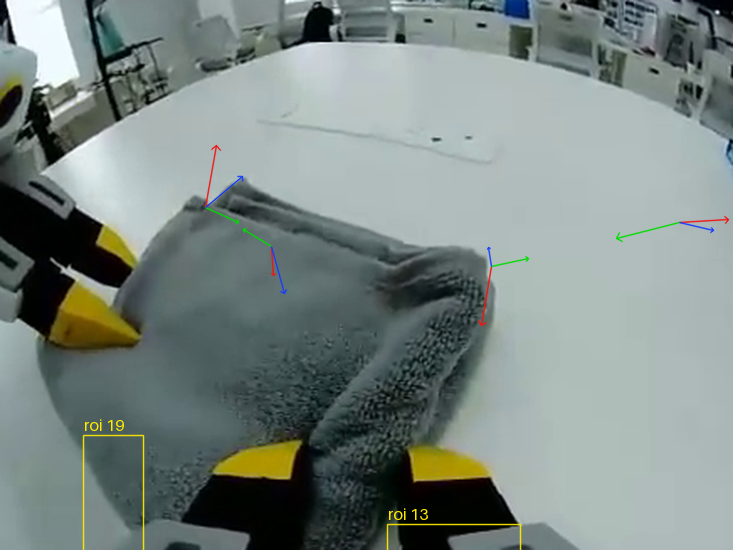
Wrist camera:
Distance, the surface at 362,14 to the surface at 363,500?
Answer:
2997 mm
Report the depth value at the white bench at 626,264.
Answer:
195 mm
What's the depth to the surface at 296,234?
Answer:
188 mm
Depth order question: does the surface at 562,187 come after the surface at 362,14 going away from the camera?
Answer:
No
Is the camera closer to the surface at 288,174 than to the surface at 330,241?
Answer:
No
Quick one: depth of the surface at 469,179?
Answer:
270 mm
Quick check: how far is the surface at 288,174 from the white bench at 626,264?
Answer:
275 mm
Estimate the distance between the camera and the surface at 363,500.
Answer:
94 mm
